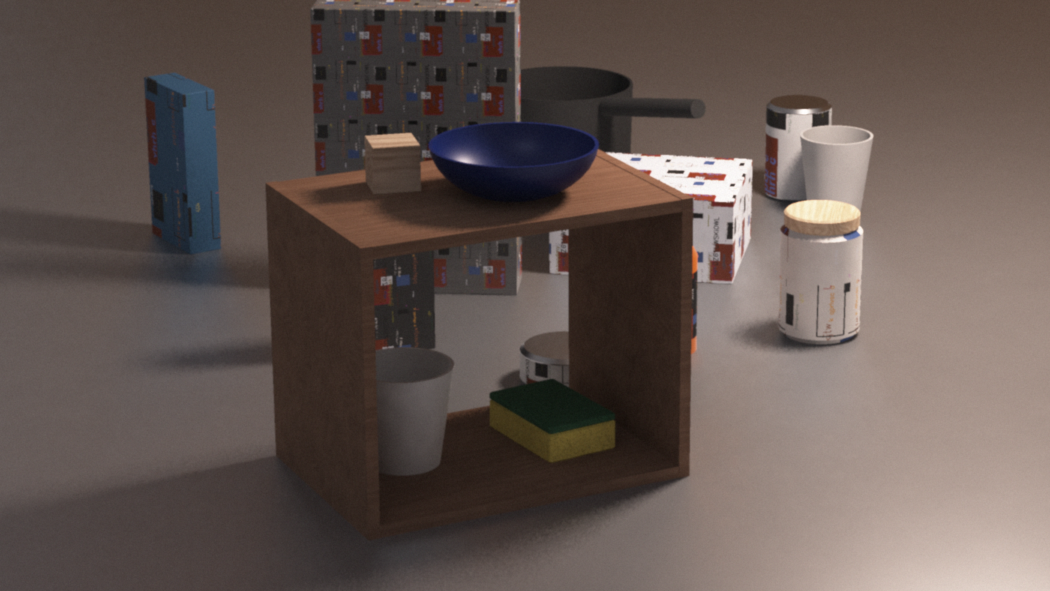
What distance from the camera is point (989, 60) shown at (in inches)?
145.05

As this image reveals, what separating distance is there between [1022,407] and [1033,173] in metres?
0.777

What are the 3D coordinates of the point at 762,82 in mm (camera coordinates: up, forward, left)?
(285, 3577, -318)

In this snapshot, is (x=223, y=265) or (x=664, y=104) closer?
(x=223, y=265)

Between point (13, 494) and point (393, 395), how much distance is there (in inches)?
13.12

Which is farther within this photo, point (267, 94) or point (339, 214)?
point (267, 94)

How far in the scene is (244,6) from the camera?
158.98 inches

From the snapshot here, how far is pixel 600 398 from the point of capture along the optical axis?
2.392 m

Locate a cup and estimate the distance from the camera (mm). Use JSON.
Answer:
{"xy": [835, 163], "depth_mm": 2935}

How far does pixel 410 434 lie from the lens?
2.243m

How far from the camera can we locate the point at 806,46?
3.767 metres

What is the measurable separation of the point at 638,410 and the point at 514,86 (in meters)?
0.473

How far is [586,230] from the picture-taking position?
2366mm

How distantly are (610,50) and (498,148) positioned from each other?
150.3cm

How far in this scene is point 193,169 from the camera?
9.350 ft

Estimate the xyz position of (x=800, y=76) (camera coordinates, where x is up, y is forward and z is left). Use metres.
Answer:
(0.295, 3.603, -0.371)

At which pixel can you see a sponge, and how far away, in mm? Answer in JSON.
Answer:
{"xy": [552, 420], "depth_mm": 2288}

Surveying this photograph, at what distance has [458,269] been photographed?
2.736 meters

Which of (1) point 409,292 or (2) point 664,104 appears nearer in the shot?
(1) point 409,292
